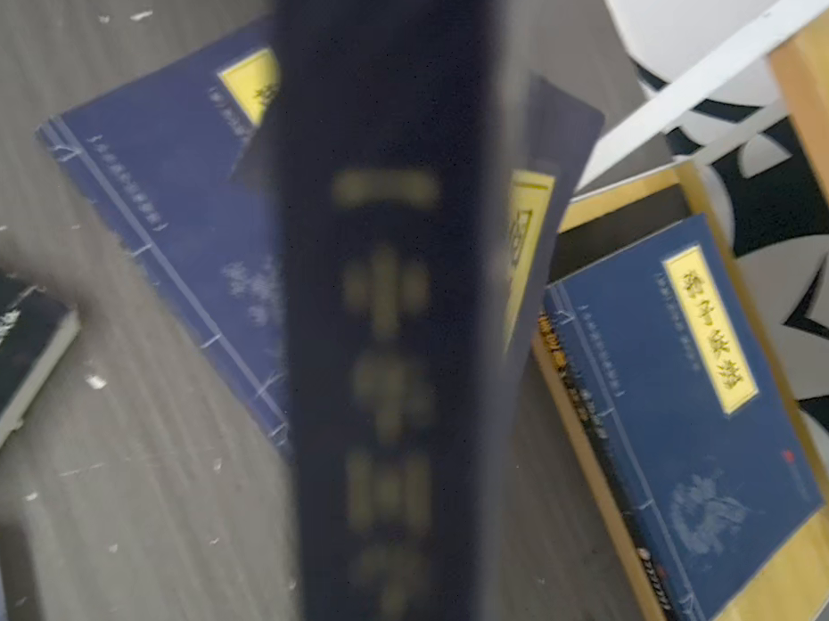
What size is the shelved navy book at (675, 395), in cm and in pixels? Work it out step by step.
Real size ≈ 18.5 cm
Edges: (613, 253), (754, 575)
Size in the image = √((754 - 613)² + (575 - 253)²) = 352 px
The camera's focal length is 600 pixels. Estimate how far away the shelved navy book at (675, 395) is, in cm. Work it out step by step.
Distance from the camera = focal length × real size / size in the image = 600 × 18.5 / 352 = 31.5 cm
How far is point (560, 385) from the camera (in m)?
0.336
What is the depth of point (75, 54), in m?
0.287
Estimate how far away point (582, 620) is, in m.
0.345
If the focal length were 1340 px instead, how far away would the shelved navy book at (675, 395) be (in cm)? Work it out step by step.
Distance from the camera = focal length × real size / size in the image = 1340 × 18.5 / 352 = 70.4 cm
